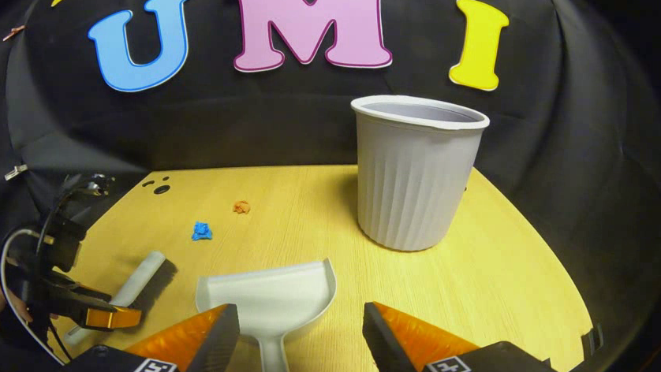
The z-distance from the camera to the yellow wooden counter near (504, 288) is 29.1 centimeters.
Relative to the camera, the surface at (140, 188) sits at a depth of 62.4 centimeters.
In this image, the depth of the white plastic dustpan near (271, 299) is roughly 30.9 centimeters.
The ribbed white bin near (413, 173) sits 30.7 centimeters from the camera.
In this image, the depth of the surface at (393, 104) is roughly 41.1 centimeters.
